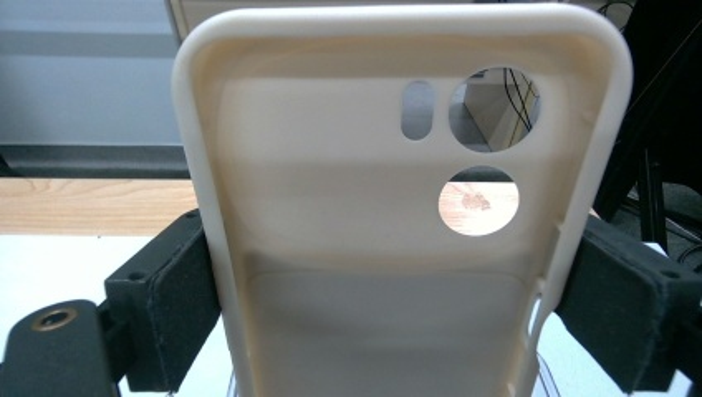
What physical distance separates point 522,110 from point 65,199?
1.356m

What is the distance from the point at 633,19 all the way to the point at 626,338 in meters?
1.146

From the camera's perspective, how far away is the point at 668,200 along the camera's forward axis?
3.880ft

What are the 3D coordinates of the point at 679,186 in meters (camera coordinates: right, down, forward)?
(1.145, -0.042, 1.241)

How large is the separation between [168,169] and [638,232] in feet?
5.546

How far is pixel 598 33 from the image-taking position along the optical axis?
0.055 meters

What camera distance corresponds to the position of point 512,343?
9.0 cm

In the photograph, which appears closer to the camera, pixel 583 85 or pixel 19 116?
pixel 583 85

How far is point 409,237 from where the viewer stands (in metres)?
0.078

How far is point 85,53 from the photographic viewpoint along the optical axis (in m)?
1.183

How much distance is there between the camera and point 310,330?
0.292 ft

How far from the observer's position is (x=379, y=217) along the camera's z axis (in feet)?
0.250

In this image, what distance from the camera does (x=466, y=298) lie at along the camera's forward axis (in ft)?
0.278

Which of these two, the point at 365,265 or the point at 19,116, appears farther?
the point at 19,116

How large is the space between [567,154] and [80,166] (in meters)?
1.770

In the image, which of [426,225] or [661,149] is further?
[661,149]

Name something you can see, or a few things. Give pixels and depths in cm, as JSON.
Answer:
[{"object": "cream phone case", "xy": [356, 205], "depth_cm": 7.5}]

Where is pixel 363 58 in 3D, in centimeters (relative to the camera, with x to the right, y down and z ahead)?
(0.2, -2.4, 6.2)
